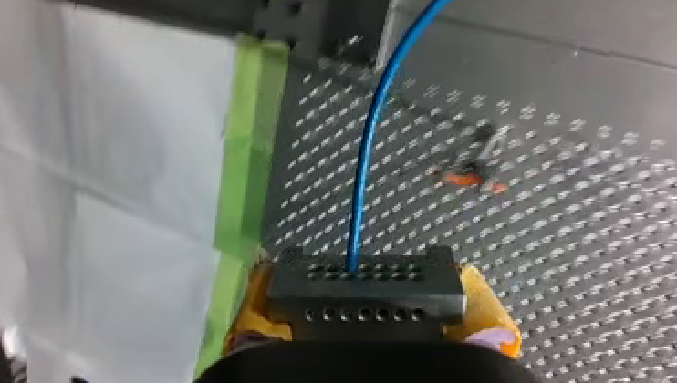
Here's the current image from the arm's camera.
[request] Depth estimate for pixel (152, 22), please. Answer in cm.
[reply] 54.4
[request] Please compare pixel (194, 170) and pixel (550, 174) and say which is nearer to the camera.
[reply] pixel (550, 174)
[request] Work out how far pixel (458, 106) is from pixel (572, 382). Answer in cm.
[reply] 26.5
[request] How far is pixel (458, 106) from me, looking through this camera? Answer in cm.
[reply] 45.8
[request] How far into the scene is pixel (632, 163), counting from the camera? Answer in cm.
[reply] 42.2
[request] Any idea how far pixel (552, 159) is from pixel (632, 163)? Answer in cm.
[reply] 5.9
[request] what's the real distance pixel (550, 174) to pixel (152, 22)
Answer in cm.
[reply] 39.4
